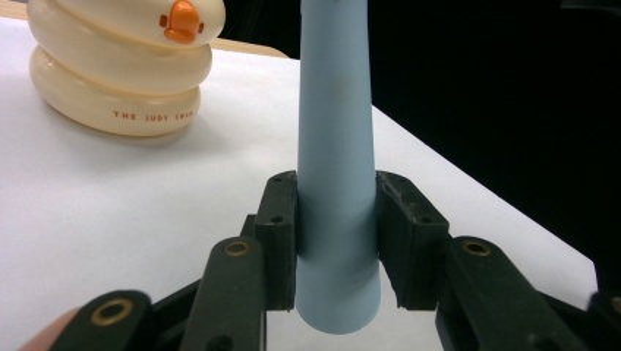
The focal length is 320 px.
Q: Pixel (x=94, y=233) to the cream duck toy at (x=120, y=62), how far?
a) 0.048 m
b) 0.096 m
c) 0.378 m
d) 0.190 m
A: b
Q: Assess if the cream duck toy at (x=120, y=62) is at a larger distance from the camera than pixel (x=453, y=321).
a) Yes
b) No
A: a
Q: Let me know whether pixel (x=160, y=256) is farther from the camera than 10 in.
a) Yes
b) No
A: b
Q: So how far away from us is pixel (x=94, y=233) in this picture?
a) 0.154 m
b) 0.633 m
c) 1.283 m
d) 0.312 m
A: a
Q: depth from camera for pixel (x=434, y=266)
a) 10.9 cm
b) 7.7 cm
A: b
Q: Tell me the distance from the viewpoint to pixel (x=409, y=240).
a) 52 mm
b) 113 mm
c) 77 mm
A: c
